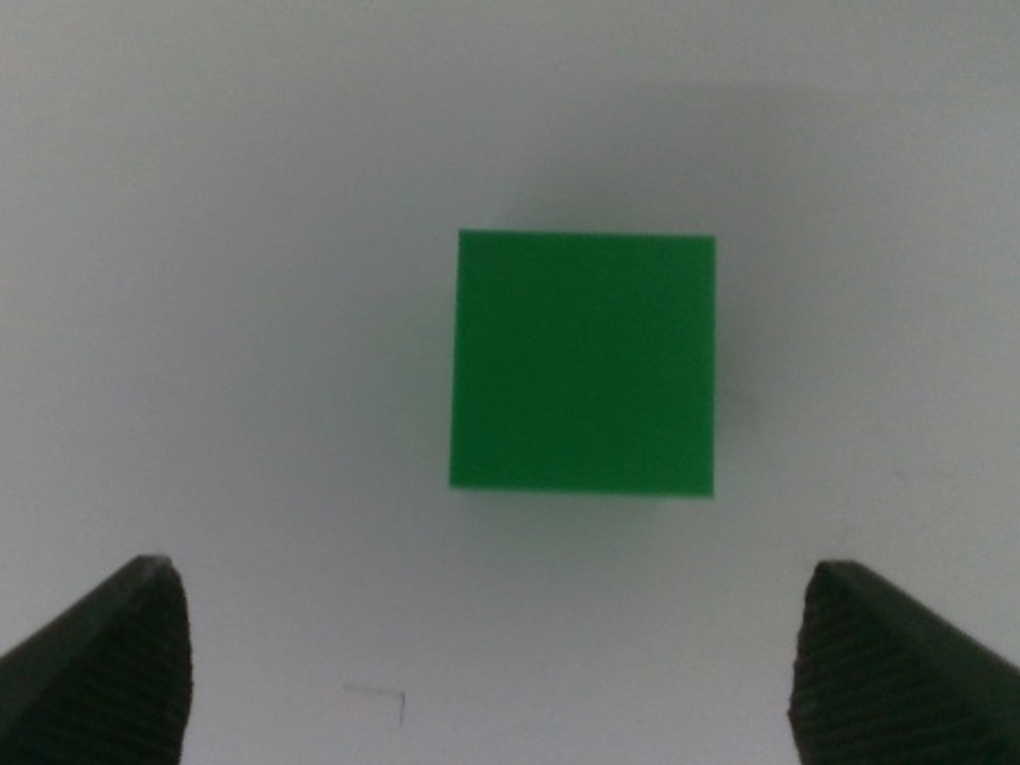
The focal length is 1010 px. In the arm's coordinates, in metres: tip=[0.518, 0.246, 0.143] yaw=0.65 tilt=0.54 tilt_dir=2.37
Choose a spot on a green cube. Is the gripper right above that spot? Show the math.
Green cube: pixel (584, 361)
Spot straight below the gripper: (513, 589)
Offset right in the image ≈ 0.015 m
Offset up in the image ≈ 0.044 m
Image right, in the arm's axes = (cos(yaw), sin(yaw)) = (cos(0.65), sin(0.65)) = (0.796, 0.605)
Image up, in the arm's axes = (-sin(yaw), cos(yaw)) = (-0.605, 0.796)
Move = offset right × image right + offset up × image up = 0.015 × (0.796, 0.605) + 0.044 × (-0.605, 0.796) = (-0.015, 0.044) m
Target = tip + move = (0.518, 0.246) + (-0.015, 0.044) = (0.503, 0.290) m
Length of the move = √((-0.015)² + 0.044²) = 0.046 m
Lined up (within 0.02 m)? 0.046 ≥ 0.02, so no
